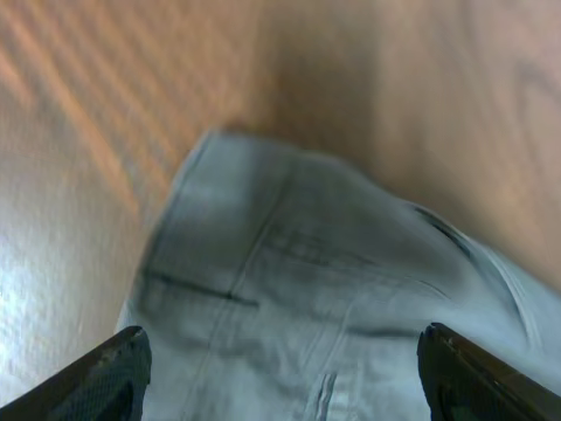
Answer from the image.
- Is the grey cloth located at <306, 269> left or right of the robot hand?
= right
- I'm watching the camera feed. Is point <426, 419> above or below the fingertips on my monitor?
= below
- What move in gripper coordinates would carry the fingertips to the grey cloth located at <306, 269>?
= right: 0.012 metres, down: 0.043 metres, forward: 0.095 metres
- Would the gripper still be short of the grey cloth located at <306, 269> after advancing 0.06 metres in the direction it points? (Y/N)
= Y
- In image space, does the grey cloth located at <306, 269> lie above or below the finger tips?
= above
